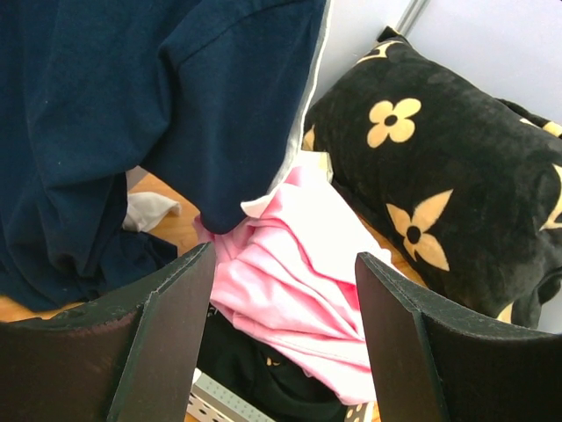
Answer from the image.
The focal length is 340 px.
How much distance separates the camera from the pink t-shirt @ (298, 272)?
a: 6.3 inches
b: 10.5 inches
b
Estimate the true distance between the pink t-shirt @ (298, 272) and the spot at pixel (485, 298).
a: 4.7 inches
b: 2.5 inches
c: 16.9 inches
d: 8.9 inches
c
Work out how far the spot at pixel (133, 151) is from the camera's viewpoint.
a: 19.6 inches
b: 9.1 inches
b
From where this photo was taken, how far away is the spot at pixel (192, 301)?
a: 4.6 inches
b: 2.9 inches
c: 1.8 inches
a
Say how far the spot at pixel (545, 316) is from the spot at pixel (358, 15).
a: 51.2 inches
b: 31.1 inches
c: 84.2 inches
b
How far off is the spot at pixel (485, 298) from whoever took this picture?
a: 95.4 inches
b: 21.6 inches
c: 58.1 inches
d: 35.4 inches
b
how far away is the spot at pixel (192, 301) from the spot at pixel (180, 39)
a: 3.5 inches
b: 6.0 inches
b
